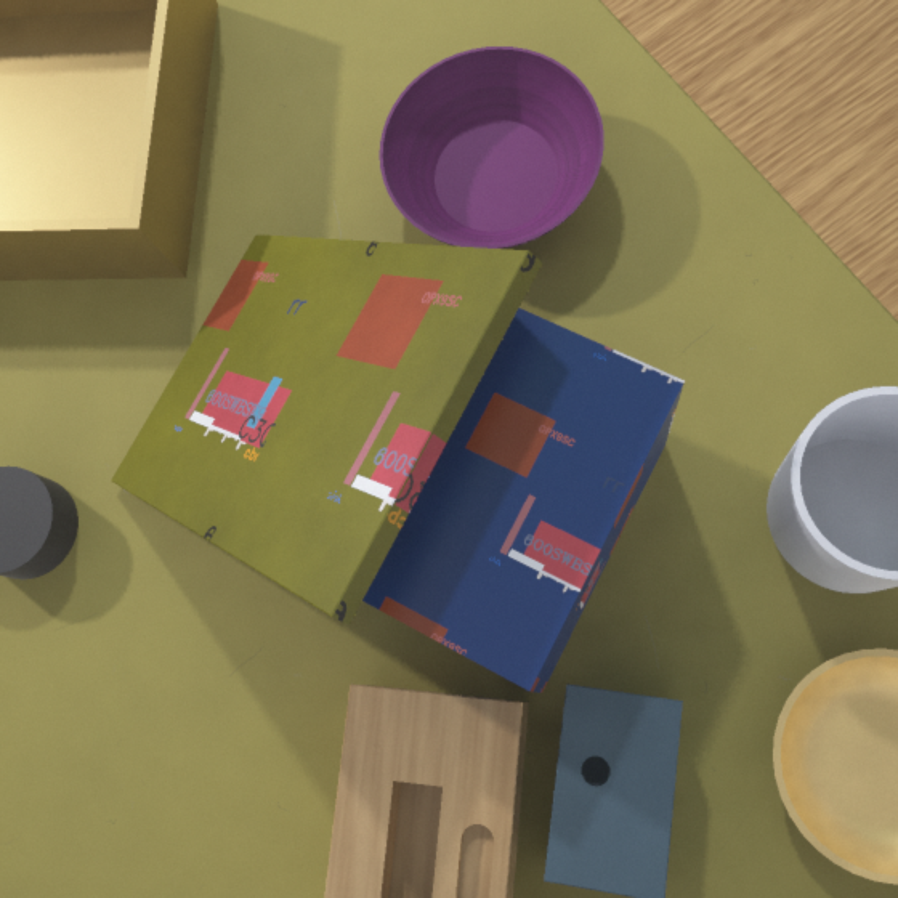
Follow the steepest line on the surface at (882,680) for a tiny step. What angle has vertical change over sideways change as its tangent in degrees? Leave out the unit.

36

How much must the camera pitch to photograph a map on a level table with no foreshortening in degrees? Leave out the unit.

16

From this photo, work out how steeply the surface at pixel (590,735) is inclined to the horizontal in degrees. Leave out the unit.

0

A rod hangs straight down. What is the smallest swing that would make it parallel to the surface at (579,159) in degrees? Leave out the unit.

40

